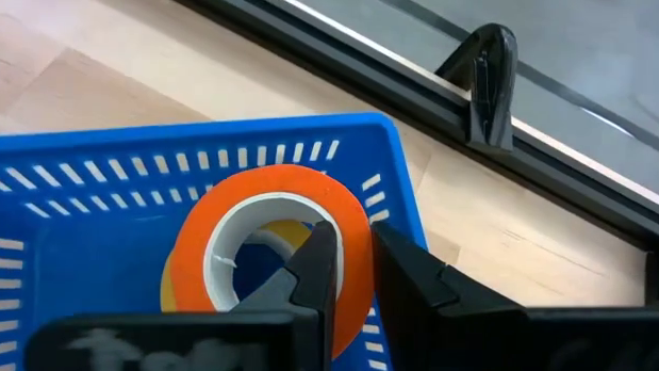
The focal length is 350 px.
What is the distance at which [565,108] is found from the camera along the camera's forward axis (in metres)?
1.020

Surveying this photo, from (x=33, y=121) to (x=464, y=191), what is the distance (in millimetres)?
219

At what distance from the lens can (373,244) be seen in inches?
4.00

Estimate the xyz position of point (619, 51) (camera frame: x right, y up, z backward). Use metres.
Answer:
(1.011, 0.466, -1.197)

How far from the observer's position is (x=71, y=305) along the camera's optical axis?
136mm

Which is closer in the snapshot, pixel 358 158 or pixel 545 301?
pixel 358 158

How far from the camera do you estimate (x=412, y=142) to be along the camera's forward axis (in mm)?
199

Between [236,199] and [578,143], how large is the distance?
46.67 inches

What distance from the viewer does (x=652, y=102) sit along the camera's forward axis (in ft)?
3.839

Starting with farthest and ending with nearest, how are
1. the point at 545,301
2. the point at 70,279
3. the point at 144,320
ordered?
the point at 545,301
the point at 70,279
the point at 144,320

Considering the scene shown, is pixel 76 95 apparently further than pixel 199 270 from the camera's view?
Yes

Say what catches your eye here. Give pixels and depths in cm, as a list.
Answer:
- orange tape roll (201, 243): 10.5 cm
- blue basket (95, 172): 13.3 cm

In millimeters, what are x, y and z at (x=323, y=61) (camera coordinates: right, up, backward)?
(-3, 67, -187)

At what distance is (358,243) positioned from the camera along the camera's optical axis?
0.344 feet

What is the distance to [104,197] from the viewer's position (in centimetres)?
13.9

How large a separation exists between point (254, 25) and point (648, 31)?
169.8 cm

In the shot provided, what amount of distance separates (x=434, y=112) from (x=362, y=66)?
47 mm

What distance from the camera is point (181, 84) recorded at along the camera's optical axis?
0.177 meters
